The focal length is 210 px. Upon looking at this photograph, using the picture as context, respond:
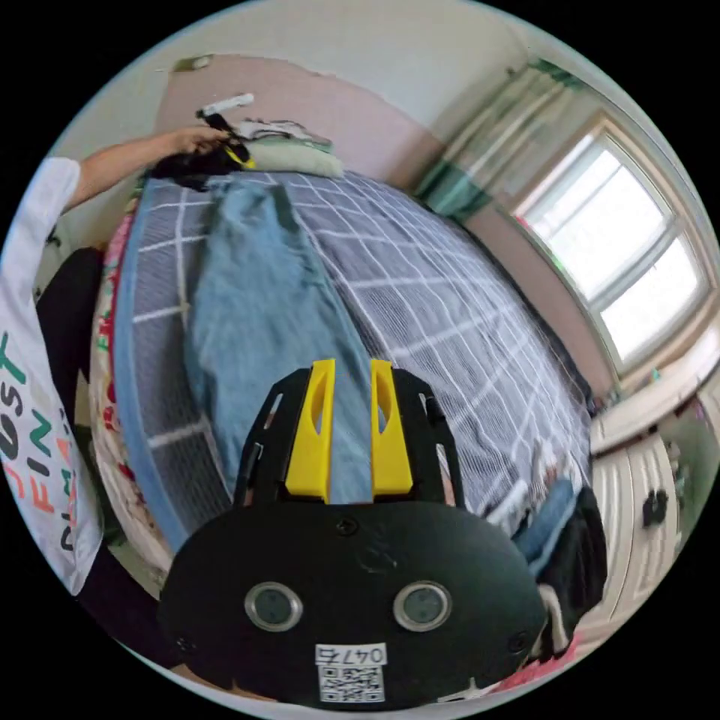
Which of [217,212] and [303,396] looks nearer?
[303,396]

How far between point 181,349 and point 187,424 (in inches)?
4.01

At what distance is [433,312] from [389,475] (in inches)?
22.46

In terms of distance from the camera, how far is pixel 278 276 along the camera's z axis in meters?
0.359

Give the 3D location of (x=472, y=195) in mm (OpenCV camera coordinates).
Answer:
(875, -1329, 1200)

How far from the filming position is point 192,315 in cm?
23.8

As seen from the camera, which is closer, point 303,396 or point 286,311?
point 303,396

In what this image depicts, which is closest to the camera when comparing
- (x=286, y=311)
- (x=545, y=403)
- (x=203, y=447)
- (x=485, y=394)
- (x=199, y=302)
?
(x=203, y=447)

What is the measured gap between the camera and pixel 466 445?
0.399 metres

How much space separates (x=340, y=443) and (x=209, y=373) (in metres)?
0.198

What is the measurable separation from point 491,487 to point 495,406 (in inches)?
8.97

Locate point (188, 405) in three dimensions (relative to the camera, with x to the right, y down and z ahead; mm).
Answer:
(-203, 47, 195)

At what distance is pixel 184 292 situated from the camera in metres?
0.248

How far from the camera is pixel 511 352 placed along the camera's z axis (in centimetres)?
73.7

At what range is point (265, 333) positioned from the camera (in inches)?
11.78

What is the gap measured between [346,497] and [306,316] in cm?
28.8

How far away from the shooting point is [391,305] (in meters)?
0.485

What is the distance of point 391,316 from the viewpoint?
468mm

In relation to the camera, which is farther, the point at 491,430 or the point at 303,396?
the point at 491,430

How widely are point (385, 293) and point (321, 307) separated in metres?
0.194

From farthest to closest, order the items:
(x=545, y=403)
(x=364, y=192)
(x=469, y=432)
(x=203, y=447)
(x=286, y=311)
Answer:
1. (x=364, y=192)
2. (x=545, y=403)
3. (x=469, y=432)
4. (x=286, y=311)
5. (x=203, y=447)

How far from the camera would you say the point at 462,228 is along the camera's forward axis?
1427 millimetres

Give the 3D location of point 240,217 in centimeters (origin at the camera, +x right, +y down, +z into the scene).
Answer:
(-28.7, -34.7, 37.8)
